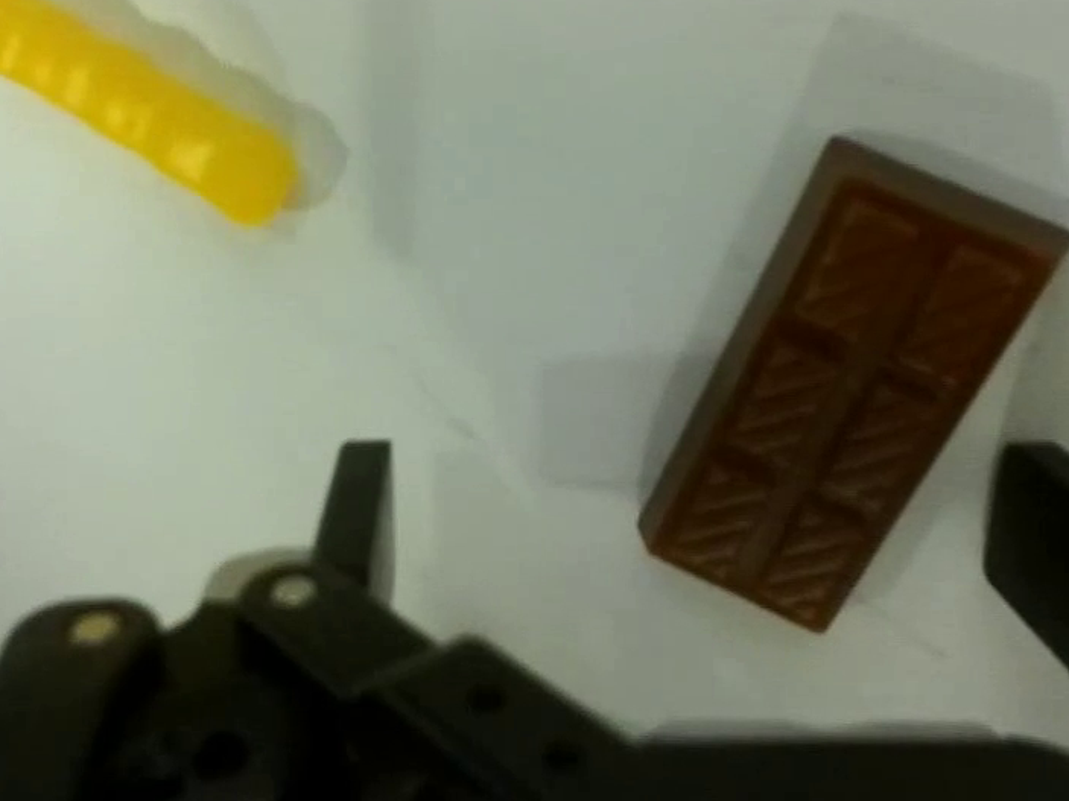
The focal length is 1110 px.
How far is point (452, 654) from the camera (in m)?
0.10
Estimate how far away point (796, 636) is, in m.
0.18
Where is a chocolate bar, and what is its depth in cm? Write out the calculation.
Position in the image: (911, 268)
Endpoints: (746, 597), (952, 185)
Size in the image = sqrt((952 - 746)^2 + (597 - 185)^2) = 461 px
Real size: about 6.4 cm
Depth = focal length * real size / size in the image = 1110 * 6.4 / 461 = 15.4 cm
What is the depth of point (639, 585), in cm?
18.6
